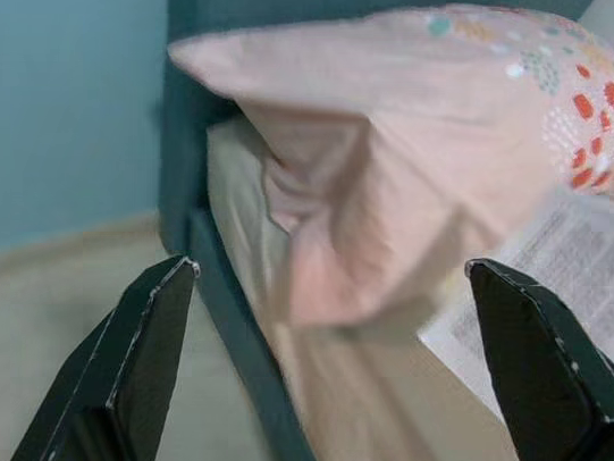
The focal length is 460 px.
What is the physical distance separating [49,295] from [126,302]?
968mm

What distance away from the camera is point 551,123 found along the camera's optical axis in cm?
50.0

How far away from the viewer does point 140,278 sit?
9.4 centimetres

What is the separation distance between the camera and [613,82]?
1.932ft

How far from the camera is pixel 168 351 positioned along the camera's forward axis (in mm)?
93

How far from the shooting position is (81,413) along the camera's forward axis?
0.065m

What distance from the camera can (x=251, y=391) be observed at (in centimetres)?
79.6

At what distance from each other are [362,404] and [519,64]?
0.409 meters

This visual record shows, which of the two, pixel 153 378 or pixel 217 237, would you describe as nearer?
pixel 153 378

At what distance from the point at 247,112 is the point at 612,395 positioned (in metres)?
0.506

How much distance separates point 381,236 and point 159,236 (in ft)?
2.454

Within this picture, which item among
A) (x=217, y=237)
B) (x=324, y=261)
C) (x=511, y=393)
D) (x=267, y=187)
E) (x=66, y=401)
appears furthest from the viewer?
(x=217, y=237)

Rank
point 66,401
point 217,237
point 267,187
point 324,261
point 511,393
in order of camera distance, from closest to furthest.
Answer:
point 66,401 < point 511,393 < point 324,261 < point 267,187 < point 217,237

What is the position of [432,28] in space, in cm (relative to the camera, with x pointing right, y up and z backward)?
(15.2, 24.4, -55.1)

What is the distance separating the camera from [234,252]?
64.0cm

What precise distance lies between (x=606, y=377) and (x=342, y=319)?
38.0cm

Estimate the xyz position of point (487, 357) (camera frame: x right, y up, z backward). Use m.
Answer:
(0.040, -0.028, -0.105)

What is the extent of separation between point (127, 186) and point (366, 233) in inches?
23.91

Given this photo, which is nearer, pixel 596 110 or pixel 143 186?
pixel 596 110

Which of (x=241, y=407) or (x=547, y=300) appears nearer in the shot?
(x=547, y=300)

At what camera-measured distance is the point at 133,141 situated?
2.609ft

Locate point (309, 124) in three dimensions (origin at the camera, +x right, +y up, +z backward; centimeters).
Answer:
(0.2, 10.7, -46.5)

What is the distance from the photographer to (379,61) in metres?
0.483
